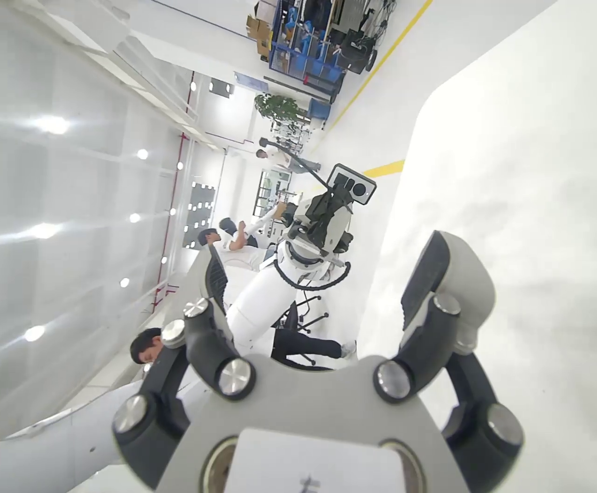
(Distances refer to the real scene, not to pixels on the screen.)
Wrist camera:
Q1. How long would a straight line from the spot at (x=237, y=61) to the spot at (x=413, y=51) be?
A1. 386 cm.

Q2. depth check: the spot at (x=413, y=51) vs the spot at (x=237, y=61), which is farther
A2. The spot at (x=237, y=61).

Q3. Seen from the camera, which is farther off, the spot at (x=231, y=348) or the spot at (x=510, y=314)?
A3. The spot at (x=510, y=314).

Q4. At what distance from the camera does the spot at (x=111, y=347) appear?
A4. 492 cm.

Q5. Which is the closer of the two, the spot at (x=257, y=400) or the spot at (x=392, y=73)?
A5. The spot at (x=257, y=400).

